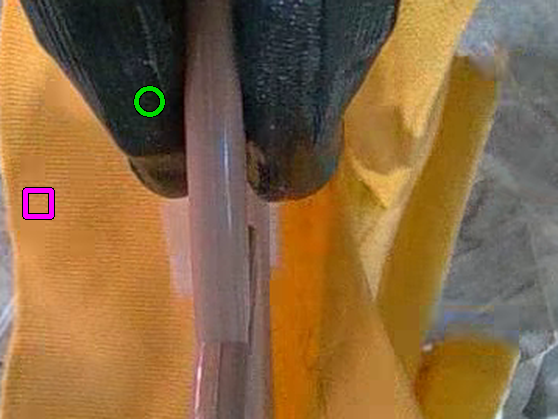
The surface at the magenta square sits 5.2 inches from the camera.
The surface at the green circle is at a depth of 2.6 inches.
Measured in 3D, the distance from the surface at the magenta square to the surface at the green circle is 3.0 inches.
